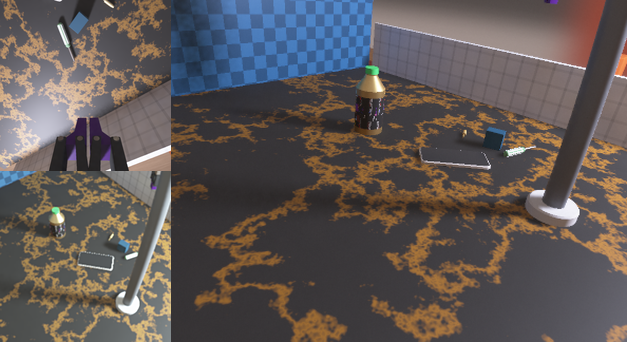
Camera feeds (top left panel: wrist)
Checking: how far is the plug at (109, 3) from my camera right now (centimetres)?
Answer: about 37.4 centimeters
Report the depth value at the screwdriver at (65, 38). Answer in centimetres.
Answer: about 41.1 centimeters
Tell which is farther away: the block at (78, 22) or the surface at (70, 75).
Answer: the surface at (70, 75)
